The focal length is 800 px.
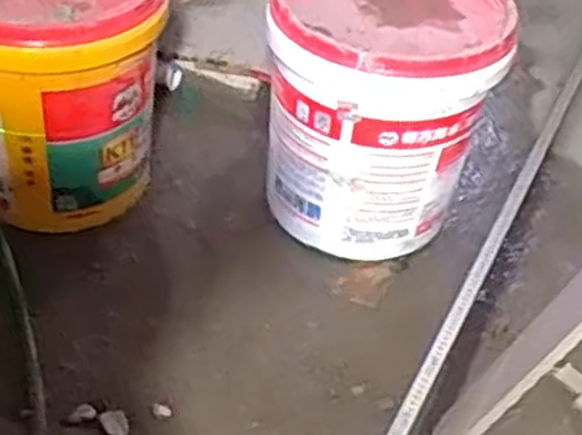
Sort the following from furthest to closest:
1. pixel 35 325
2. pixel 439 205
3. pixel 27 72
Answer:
1. pixel 439 205
2. pixel 35 325
3. pixel 27 72

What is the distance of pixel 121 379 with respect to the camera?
0.980 meters

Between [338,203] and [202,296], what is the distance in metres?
0.228

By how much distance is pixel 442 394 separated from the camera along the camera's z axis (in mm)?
1020

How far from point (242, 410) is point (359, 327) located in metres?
0.213

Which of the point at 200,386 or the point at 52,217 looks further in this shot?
the point at 52,217

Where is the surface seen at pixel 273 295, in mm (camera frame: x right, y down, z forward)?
(-25, 109, 1123)

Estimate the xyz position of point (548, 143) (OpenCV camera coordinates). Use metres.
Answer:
(0.435, -0.125, 1.395)

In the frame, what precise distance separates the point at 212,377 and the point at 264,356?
80 mm

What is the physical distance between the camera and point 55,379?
3.165 feet

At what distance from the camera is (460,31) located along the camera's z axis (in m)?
1.010

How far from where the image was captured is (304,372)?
1030 mm

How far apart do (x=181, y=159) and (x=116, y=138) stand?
0.245 meters

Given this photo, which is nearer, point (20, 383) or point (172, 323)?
point (20, 383)

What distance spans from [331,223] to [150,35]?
0.362 metres

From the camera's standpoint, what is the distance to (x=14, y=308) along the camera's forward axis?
1.001 m

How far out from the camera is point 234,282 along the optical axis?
3.731ft

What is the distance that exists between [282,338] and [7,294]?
36.6 cm

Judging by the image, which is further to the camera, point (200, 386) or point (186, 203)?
point (186, 203)

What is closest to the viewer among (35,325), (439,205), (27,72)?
(27,72)

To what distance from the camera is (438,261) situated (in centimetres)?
118.7

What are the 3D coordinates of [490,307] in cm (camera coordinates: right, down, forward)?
(27.6, 12.5, 113.9)

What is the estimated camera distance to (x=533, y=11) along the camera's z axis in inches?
65.10
